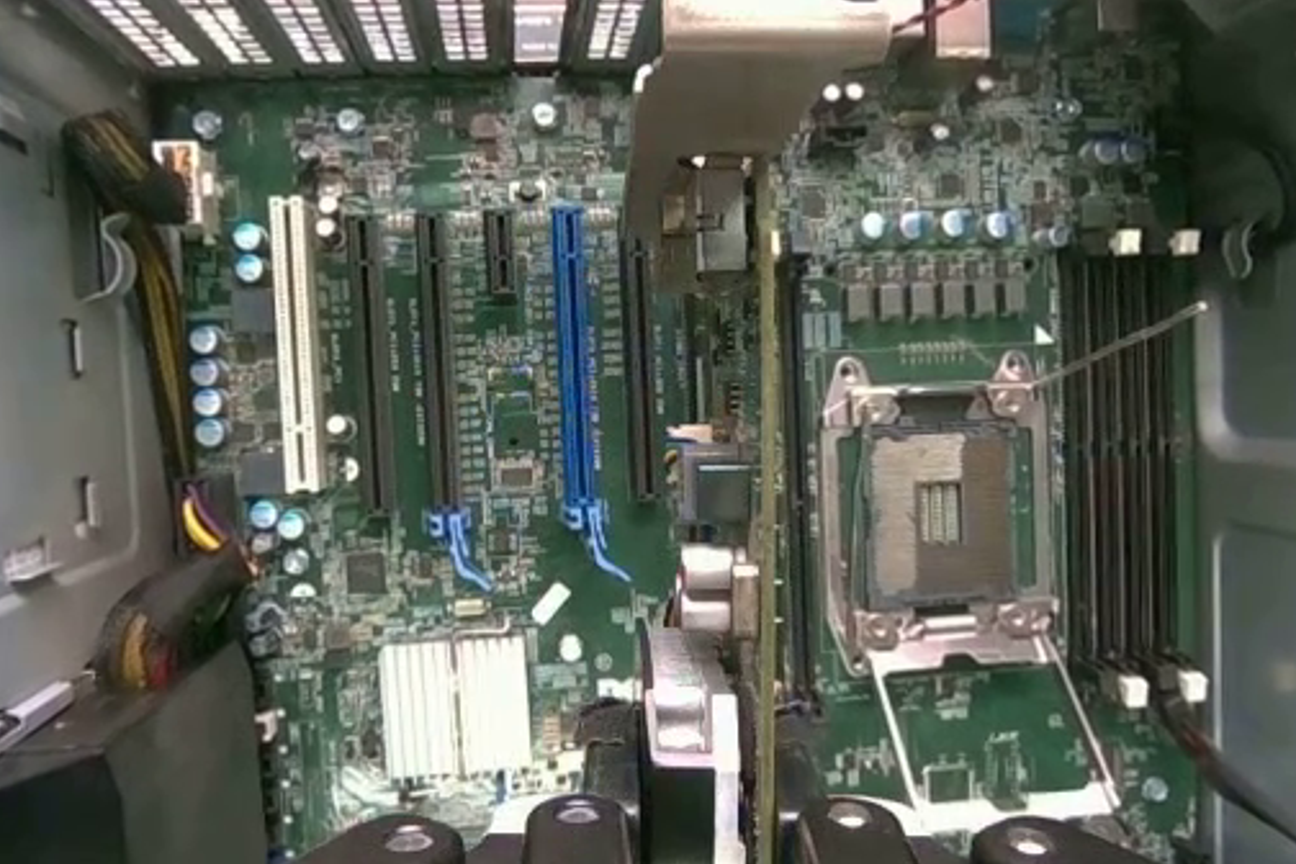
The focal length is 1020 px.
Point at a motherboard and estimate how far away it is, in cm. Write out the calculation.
Position in the image: (471, 435)
Endpoints: (232, 508), (1187, 428)
Span in pixels = √((1187 - 232)² + (508 - 428)²) = 958 px
Real span ≈ 30.9 cm
Distance = focal length × real span / span in pixels = 1020 × 30.9 / 958 = 32.9 cm
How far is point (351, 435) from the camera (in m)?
0.307
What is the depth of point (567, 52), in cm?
29.5
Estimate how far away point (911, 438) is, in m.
0.326
